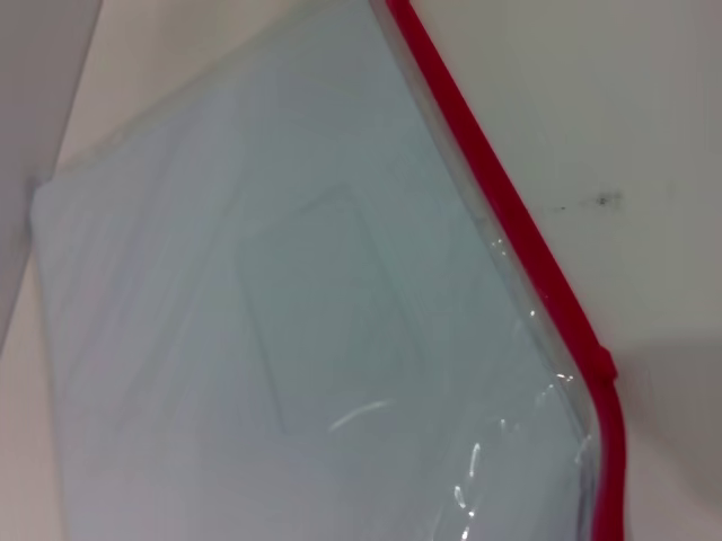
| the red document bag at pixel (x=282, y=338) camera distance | 260 mm |
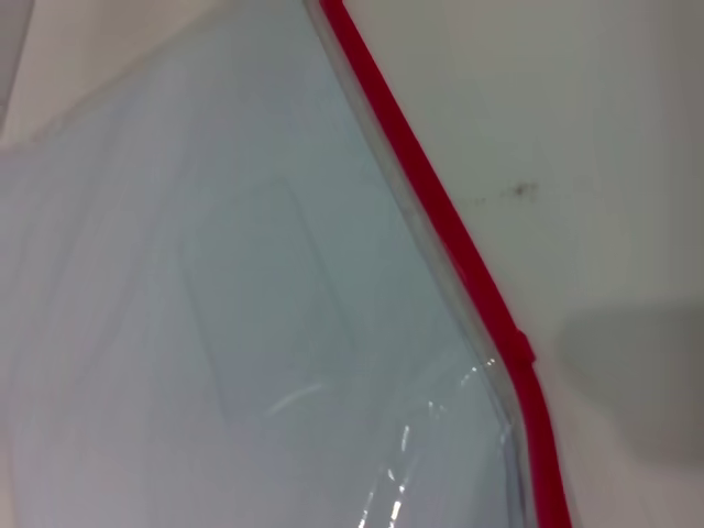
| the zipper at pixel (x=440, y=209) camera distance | 240 mm |
